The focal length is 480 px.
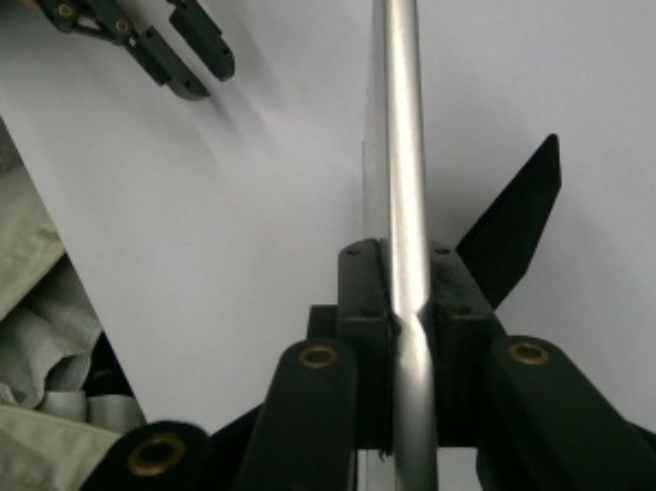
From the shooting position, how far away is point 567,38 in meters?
0.260

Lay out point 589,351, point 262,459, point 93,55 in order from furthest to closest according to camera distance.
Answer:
point 93,55 > point 589,351 > point 262,459

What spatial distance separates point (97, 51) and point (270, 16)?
11.2cm

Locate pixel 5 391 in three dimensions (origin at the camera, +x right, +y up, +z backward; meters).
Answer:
(-0.205, -0.093, -0.314)

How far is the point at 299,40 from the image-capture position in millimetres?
285

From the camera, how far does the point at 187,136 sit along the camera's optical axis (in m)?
0.285

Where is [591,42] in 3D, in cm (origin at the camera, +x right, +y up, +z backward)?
(14.8, 11.4, -25.8)

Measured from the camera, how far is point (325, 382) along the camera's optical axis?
6.6 cm

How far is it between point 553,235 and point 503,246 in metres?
0.037

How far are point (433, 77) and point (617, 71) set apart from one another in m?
0.100

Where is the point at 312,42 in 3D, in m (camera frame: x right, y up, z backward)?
(-0.009, 0.121, -0.284)

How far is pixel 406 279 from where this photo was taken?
0.265ft

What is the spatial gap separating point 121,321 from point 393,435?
9.08 inches

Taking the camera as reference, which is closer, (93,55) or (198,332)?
(198,332)

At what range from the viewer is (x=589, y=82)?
0.254 meters

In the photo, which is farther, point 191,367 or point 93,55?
point 93,55

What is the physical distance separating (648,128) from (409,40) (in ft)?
0.719

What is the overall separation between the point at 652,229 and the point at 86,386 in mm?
361

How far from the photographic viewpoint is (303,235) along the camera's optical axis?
262 mm

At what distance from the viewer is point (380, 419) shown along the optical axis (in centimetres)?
7.7

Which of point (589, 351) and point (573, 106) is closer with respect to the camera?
point (589, 351)

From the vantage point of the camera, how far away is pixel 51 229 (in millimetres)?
356

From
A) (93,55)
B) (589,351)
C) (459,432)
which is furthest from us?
(93,55)
